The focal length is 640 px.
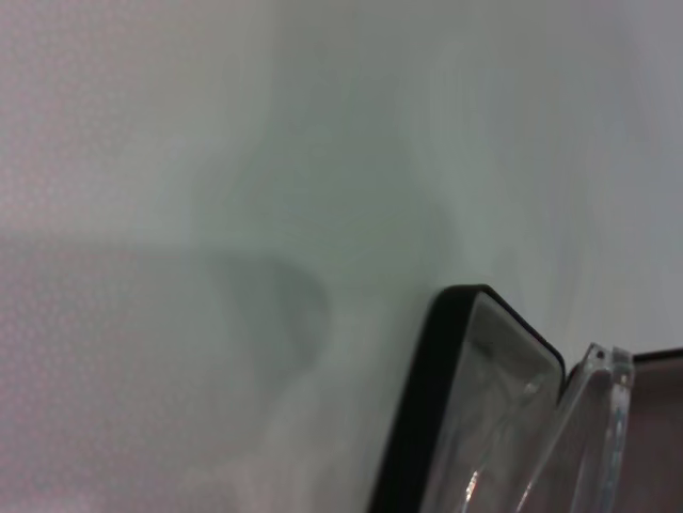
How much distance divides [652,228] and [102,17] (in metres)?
0.29

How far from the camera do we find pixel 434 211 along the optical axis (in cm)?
19.7

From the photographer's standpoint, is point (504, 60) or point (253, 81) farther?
point (504, 60)

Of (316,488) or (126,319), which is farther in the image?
(316,488)

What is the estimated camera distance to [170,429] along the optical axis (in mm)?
129

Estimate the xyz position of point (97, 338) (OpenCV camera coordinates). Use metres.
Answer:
(-0.046, 0.014, 0.119)

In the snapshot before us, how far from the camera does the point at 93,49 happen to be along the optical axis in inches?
4.67

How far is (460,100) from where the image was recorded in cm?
20.8

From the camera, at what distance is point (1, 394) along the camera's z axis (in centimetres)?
10.7

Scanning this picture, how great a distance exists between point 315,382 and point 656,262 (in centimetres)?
23.9

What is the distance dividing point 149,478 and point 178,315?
0.03 m

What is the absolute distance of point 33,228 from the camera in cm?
11.1

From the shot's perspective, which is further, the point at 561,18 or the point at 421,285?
the point at 561,18

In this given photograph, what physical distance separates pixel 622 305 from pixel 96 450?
0.25 m

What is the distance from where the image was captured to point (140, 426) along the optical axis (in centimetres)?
12.5

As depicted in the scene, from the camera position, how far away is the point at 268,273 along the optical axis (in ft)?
0.49

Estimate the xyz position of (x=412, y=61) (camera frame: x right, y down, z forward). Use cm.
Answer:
(1.9, -5.8, 18.9)
